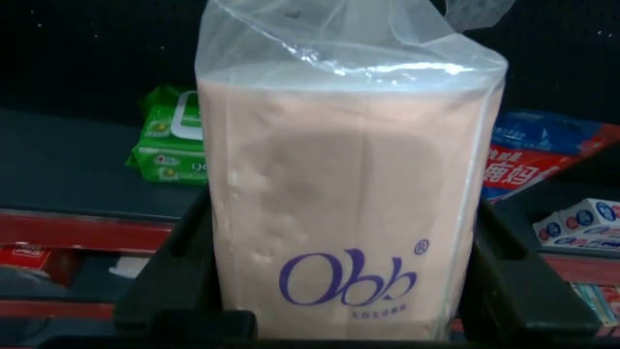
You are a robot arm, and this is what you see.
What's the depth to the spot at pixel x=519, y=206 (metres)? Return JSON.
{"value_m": 0.498}
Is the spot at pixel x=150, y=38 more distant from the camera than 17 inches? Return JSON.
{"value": false}
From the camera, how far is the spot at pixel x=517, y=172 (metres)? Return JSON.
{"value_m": 0.383}
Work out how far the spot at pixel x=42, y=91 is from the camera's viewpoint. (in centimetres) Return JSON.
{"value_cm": 39.5}
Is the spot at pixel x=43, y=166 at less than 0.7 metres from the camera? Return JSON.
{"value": true}
